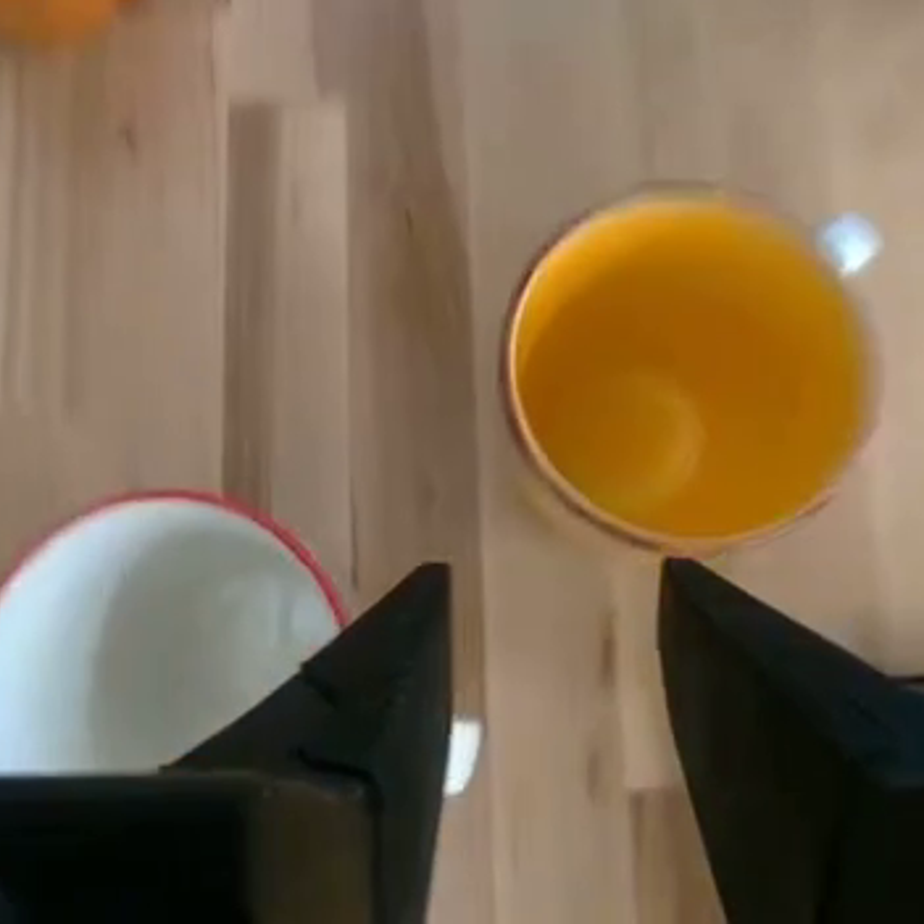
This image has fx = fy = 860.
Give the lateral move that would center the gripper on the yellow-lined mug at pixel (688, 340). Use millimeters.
right by 53 mm

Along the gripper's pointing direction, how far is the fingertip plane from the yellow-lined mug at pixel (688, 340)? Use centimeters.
16.0 cm

